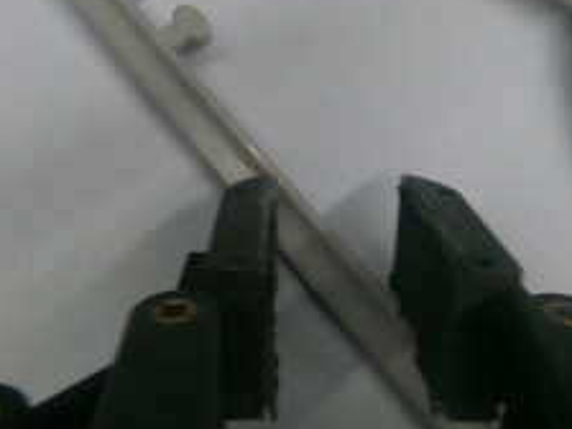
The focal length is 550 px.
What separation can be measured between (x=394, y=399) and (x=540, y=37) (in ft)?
0.312

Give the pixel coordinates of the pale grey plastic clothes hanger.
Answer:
(259, 151)

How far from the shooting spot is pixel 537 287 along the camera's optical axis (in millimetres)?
109

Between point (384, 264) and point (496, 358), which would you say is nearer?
point (496, 358)

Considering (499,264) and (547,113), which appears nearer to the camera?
(499,264)

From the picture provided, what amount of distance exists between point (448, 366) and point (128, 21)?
3.90 inches

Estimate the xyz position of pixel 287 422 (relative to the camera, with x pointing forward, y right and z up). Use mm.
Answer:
(95, 0, -35)

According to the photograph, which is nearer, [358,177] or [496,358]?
[496,358]

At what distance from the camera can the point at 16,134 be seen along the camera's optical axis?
11.4 centimetres

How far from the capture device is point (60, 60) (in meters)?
0.125

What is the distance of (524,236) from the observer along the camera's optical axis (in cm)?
11.4

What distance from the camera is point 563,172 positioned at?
11.9cm

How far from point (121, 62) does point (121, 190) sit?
0.035 meters

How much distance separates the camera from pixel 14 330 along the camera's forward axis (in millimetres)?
104

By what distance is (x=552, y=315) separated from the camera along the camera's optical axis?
70 millimetres

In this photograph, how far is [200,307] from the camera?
7.0 cm

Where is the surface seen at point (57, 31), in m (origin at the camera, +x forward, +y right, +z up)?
(0.131, -0.055, 0.044)

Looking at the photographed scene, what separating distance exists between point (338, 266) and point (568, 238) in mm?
49
